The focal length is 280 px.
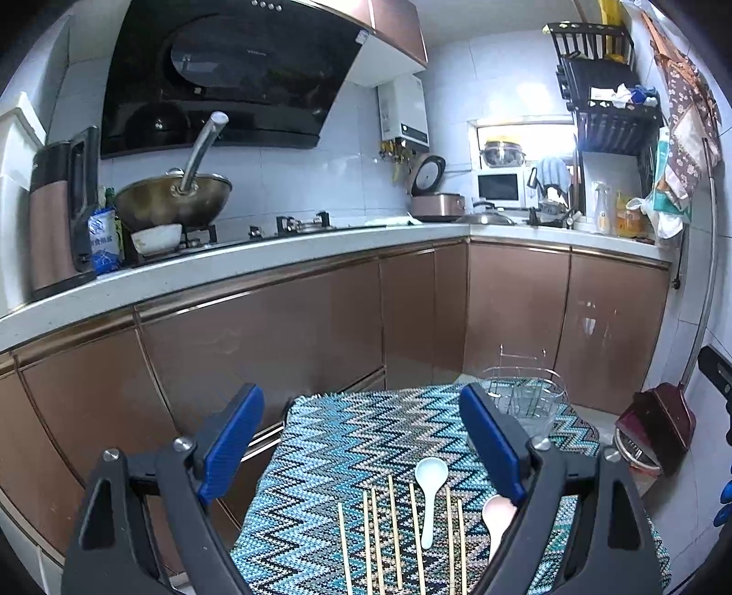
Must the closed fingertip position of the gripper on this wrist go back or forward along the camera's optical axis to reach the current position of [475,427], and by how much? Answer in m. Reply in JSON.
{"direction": "back", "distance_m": 0.032}

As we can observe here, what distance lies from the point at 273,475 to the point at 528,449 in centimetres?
43.2

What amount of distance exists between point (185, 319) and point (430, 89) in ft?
6.577

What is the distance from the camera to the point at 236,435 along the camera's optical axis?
9.1cm

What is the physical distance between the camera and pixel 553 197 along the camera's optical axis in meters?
1.107

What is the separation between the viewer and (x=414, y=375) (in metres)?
0.958

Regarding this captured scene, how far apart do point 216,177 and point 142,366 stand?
427 mm

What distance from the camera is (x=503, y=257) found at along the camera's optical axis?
1.032 metres

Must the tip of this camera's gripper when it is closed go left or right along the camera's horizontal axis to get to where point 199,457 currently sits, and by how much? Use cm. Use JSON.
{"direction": "left", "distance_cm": 5.2}

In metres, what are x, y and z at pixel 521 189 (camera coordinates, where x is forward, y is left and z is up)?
(1.281, -0.888, 0.663)

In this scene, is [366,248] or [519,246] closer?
[366,248]

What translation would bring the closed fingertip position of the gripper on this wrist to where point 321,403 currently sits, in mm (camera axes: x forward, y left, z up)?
(439, 85, -168)

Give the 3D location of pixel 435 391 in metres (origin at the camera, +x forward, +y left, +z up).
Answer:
(0.576, -0.159, -0.179)

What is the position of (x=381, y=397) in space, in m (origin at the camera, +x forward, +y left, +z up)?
(0.575, -0.041, -0.190)

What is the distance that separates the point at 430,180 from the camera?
1574mm

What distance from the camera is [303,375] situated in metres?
0.595

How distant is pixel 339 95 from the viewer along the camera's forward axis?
3.778ft

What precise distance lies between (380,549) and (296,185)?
1227 mm

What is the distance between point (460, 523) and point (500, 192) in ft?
5.306

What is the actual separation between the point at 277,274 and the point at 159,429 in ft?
1.194

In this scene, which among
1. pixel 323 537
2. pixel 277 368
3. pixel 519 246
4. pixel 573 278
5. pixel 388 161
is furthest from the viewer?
pixel 388 161

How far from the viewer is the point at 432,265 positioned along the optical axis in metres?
0.917

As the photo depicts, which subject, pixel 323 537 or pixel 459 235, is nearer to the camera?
pixel 323 537

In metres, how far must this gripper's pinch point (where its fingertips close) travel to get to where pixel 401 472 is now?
0.340

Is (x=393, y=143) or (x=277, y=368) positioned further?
(x=393, y=143)

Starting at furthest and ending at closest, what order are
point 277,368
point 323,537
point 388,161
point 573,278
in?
point 388,161, point 573,278, point 277,368, point 323,537

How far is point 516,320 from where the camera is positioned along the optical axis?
105.3 centimetres
